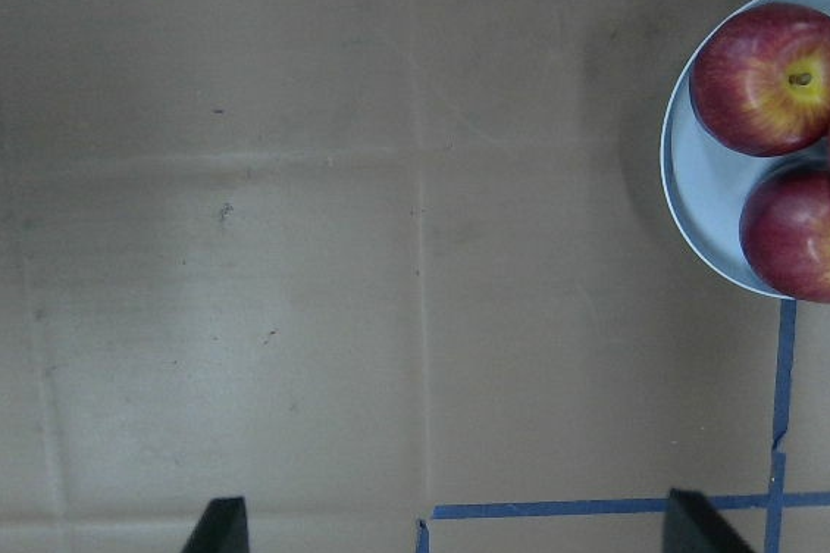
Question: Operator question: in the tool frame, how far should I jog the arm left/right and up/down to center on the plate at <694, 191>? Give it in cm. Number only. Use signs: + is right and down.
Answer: 16.2, -7.6

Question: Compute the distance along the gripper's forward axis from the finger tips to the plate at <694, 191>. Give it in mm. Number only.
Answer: 261

